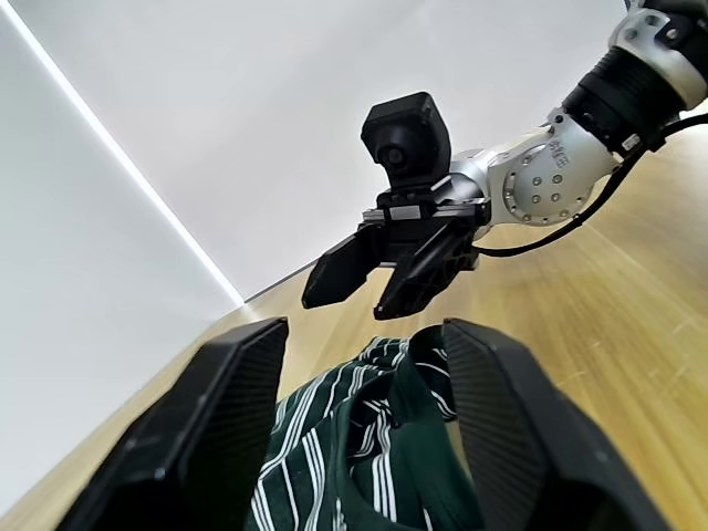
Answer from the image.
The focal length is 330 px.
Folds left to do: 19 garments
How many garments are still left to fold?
19 garments
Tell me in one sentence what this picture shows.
A robot arm with a black gripper reaches over a dark green cloth item with white stripes on a wood-look surface, while another gripper's black jaws frame the view from below.
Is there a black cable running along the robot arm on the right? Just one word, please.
Yes
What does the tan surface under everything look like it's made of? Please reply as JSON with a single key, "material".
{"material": "wood or wood-look laminate"}
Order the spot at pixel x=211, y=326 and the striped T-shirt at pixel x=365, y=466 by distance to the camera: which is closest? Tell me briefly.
The nearer one is the striped T-shirt at pixel x=365, y=466.
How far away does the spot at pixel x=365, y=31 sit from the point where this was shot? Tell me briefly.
I'd estimate 66.9 centimetres.
